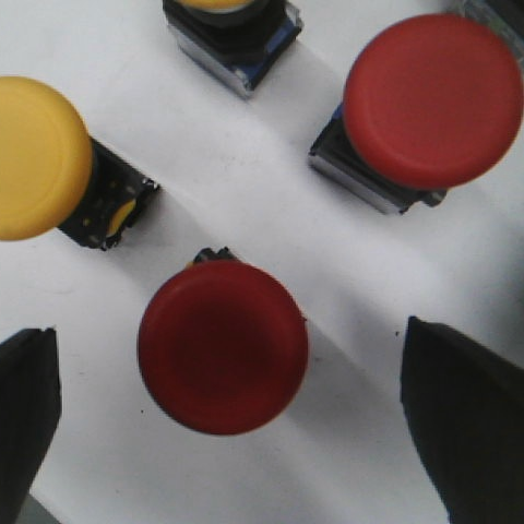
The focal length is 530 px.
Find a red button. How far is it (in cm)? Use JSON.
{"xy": [224, 341], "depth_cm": 11.8}
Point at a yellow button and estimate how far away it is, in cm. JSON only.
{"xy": [11, 147], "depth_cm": 12.2}
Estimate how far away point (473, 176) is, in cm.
11.7
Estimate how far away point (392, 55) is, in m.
0.117
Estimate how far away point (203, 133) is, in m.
0.195
